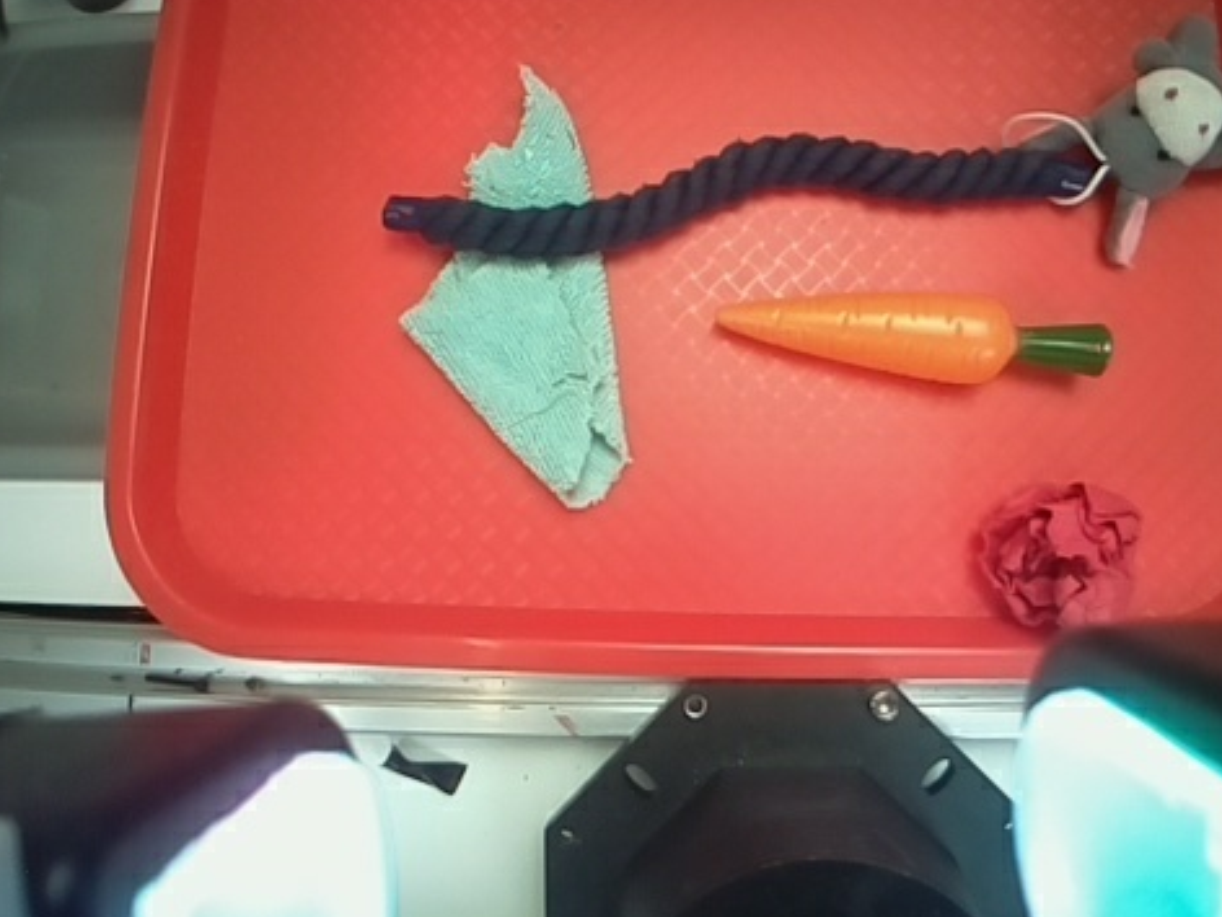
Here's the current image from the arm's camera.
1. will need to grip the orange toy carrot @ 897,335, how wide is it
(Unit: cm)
About 2.8cm, judging by the image.
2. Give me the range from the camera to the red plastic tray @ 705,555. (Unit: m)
Looks like 0.286m.
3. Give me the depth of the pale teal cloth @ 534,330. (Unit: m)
Maybe 0.287m.
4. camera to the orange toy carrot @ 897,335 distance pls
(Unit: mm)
I'd say 276mm.
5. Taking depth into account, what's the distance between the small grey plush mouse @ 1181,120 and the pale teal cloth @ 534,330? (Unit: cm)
Approximately 22.3cm.
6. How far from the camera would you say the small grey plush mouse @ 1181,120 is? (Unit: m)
Approximately 0.268m.
